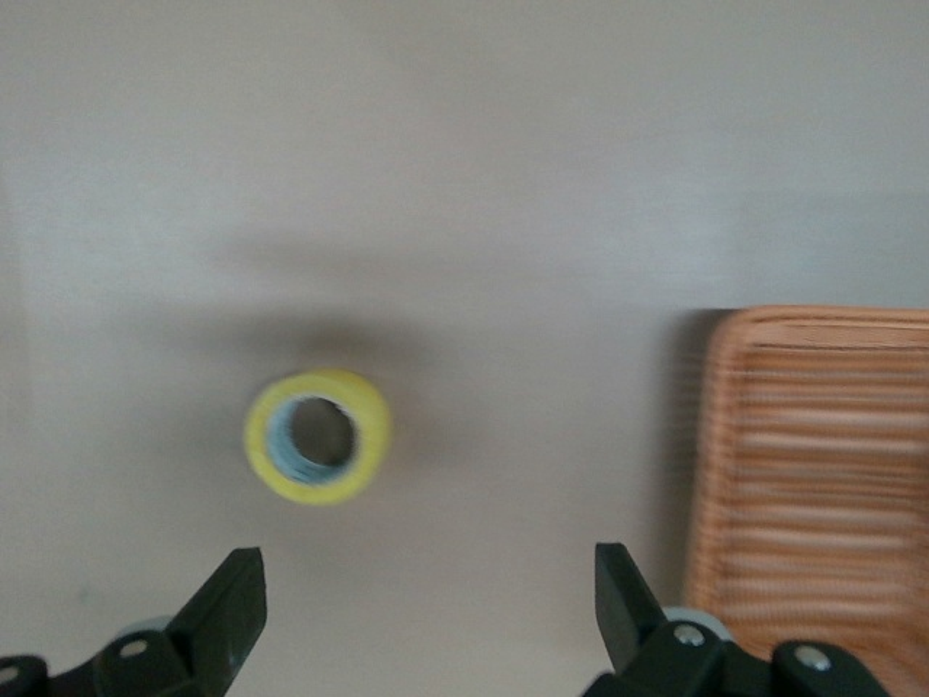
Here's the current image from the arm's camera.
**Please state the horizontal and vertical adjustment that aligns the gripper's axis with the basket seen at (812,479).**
Right: 30.6 centimetres and down: 8.5 centimetres.

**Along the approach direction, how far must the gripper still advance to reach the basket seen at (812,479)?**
29.8 centimetres.

